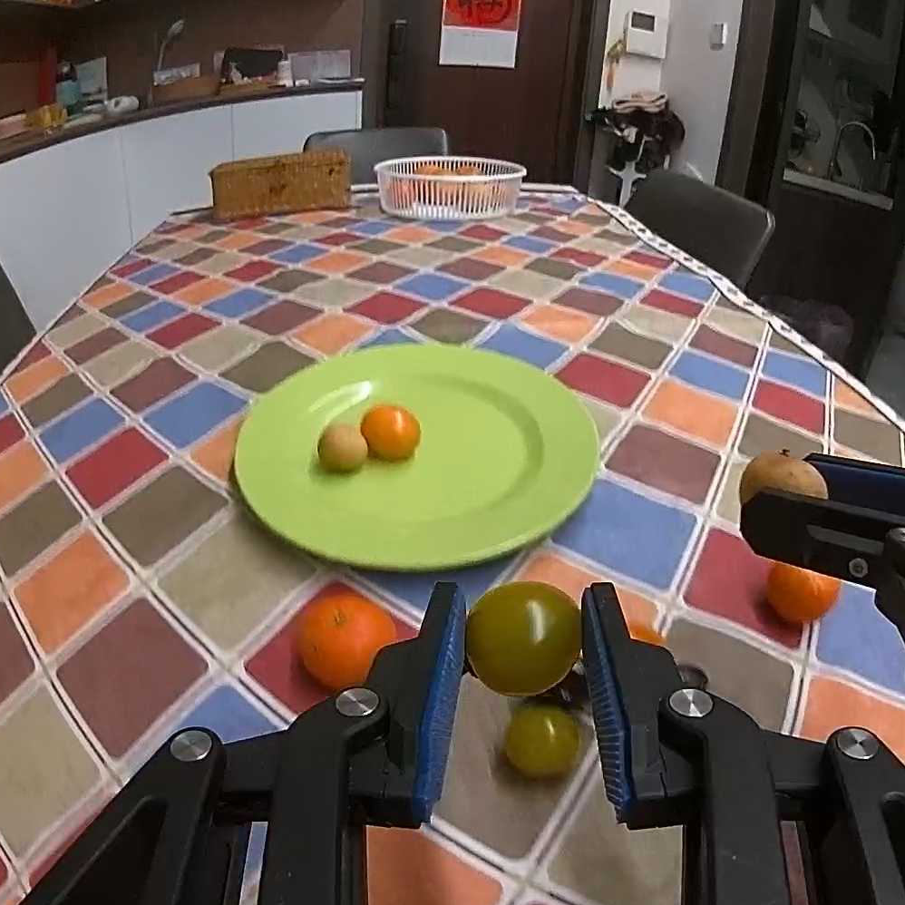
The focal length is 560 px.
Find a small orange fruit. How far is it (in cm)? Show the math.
Position in the image: (390, 432)
Edges: (361, 433), (420, 433)
Apparent size = 420 - 361 = 59 px
Actual size: about 3.5 cm
Depth = focal length * actual size / apparent size = 560 * 3.5 / 59 = 33.2 cm
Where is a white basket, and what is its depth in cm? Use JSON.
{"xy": [415, 186], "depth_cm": 78.8}
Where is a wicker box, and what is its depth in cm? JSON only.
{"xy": [299, 181], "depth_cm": 83.1}
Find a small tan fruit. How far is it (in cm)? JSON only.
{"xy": [767, 472], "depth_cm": 14.9}
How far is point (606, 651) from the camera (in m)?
0.102
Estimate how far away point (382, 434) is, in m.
0.318
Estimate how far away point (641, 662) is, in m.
0.096
